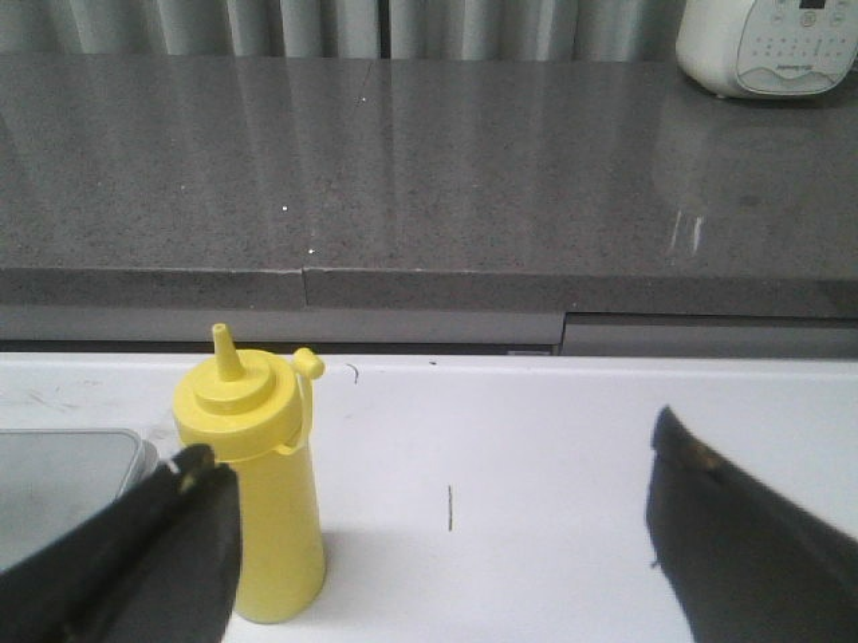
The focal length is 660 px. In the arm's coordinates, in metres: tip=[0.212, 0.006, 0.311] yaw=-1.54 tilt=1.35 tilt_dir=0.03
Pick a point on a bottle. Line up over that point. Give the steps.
Bottle: at (243, 405)
Where the gripper would land: below the image
Error right in the image ≈ -0.091 m
Error up in the image ≈ 0.152 m
Image right, in the arm's axes = (cos(yaw), sin(yaw)) = (cos(-1.54), sin(-1.54)) = (0.031, -1.000)
Image up, in the arm's axes = (-sin(yaw), cos(yaw)) = (1.000, 0.031)
Move = error right × image right + error up × image up = -0.091 × (0.031, -1.000) + 0.152 × (1.000, 0.031) = (0.149, 0.096) m
Goal = tip + move = (0.212, 0.006) + (0.149, 0.096) = (0.361, 0.102) m
Distance to move = √(0.149² + 0.096²) = 0.177 m
Lined up before the move (within 0.02 m)? 0.177 ≥ 0.02, so no
